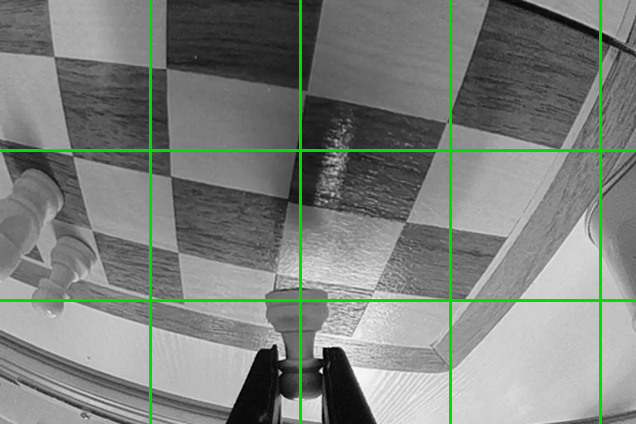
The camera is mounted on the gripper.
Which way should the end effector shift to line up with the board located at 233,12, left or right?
Left
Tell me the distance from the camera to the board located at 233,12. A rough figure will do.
0.07m
